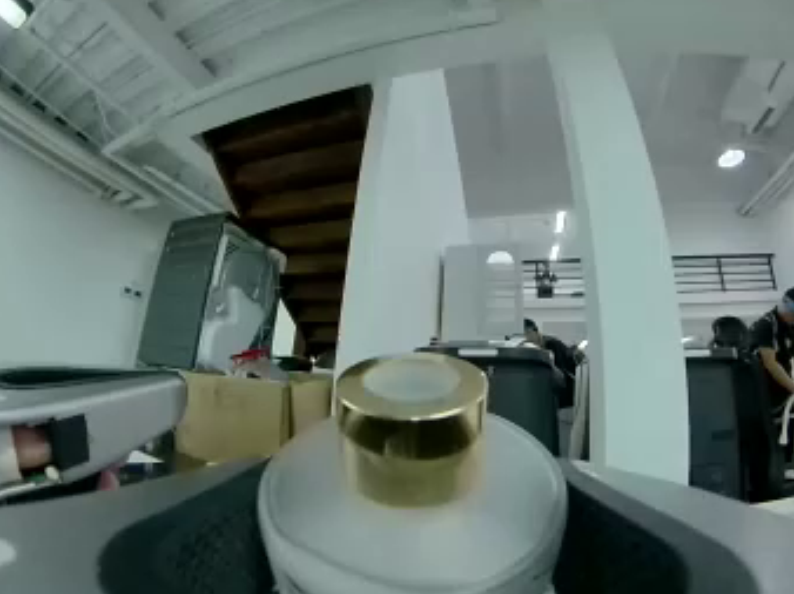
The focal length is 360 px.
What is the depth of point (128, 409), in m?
0.111
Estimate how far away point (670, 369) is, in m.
0.761
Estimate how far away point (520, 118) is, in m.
4.888
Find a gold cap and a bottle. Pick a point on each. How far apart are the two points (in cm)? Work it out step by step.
Gold cap: pixel (407, 414), depth ≈ 5.7 cm
Bottle: pixel (412, 517), depth ≈ 6.0 cm
Offset across the image ≈ 2.2 cm
Depth offset = 6.0 − 5.7 = 0.3 cm
Total distance = √(offset across the image² + depth offset²) = √(2.2² + 0.3²) = 2.2 cm
